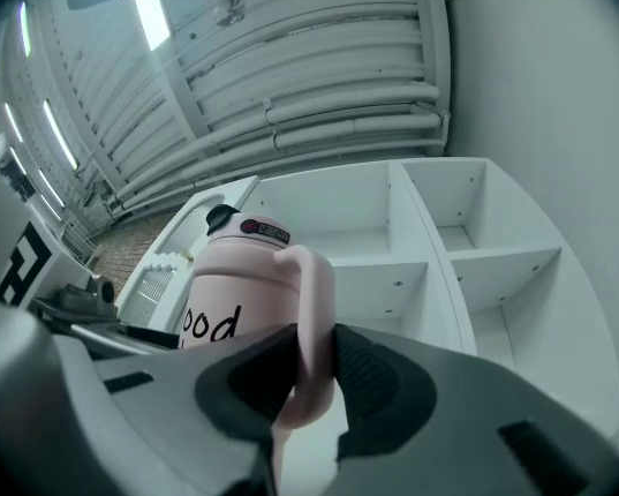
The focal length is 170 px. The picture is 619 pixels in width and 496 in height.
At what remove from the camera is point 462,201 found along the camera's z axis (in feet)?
1.339

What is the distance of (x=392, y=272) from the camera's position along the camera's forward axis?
23.2cm

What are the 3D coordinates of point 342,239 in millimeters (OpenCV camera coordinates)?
(112, -29, 576)

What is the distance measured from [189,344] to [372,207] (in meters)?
0.523

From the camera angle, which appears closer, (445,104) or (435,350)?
(435,350)

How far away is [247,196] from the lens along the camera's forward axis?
0.451 meters

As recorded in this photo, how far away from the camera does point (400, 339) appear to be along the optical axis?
0.076 m

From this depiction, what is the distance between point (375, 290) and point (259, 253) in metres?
0.225

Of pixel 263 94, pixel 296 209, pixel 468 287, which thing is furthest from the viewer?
pixel 263 94

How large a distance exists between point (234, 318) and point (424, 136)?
123.9 cm

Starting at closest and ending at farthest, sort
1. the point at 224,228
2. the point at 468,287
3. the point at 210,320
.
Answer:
1. the point at 210,320
2. the point at 224,228
3. the point at 468,287

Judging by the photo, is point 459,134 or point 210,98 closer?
point 459,134

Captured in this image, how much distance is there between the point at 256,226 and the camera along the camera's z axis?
12.5cm

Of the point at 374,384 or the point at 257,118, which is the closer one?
the point at 374,384

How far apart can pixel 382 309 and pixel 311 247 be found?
31.9 centimetres

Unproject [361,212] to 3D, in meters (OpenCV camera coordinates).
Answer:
(0.162, -0.110, 0.524)

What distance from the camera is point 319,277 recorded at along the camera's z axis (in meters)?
0.106

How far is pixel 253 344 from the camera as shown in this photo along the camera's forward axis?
0.077m

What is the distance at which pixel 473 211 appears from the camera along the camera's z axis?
0.403 metres

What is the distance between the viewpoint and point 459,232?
0.461m

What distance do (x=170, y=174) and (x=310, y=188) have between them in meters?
1.596

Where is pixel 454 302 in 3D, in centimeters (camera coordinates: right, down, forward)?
(16.6, 6.5, 16.0)

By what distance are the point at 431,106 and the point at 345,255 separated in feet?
3.615
